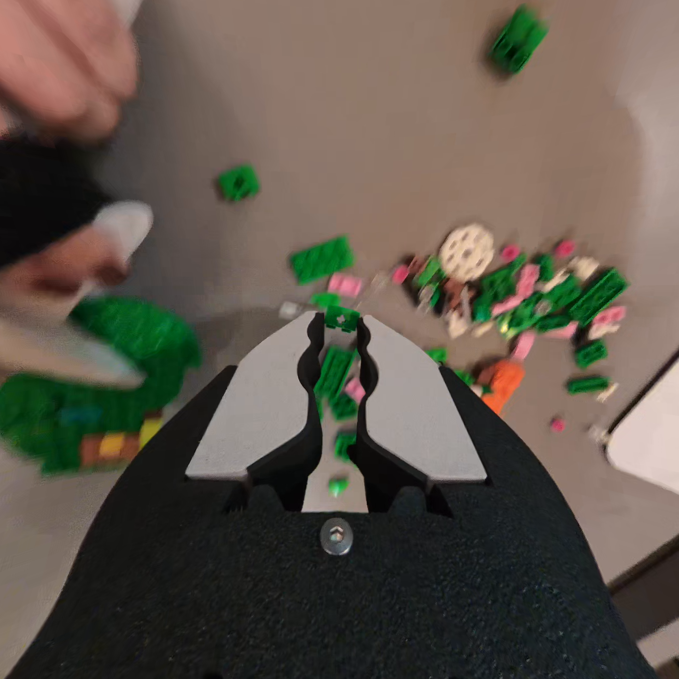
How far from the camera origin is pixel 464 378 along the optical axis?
179 mm

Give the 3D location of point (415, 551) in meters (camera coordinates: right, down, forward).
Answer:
(0.013, 0.035, 0.048)

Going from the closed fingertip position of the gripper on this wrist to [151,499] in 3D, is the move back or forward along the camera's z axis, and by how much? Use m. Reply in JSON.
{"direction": "back", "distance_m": 0.085}

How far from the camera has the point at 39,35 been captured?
6.6 cm

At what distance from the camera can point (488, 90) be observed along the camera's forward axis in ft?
0.434

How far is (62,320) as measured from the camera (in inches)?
3.98

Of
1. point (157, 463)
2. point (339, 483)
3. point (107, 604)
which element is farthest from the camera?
point (339, 483)

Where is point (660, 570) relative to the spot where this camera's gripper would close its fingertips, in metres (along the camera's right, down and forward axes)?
(0.295, 0.222, 0.119)

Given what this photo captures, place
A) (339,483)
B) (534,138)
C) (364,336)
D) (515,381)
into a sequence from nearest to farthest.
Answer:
(364,336) < (534,138) < (515,381) < (339,483)

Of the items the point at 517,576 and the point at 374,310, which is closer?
the point at 517,576

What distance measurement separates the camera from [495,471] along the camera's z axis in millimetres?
64

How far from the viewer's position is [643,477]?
0.217 metres

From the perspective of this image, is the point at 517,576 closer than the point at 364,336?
Yes

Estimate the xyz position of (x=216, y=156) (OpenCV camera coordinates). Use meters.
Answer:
(-0.059, -0.087, 0.136)

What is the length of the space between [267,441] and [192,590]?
0.098 ft

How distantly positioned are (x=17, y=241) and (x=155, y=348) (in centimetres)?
6.3

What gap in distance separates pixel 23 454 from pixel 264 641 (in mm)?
163

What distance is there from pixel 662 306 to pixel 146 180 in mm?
297

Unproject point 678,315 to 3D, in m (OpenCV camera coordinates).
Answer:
(0.209, -0.014, 0.176)

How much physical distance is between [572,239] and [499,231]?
0.042 m

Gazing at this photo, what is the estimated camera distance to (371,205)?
147mm

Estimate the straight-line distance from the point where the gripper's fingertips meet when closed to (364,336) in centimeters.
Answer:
3.3

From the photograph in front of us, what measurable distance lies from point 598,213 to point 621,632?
18.5 centimetres

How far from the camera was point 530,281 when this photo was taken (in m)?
0.160

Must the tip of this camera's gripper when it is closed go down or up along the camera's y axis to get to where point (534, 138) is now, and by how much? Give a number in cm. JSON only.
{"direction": "up", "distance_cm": 8.9}

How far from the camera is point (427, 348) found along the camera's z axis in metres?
0.176

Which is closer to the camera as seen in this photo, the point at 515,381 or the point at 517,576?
the point at 517,576
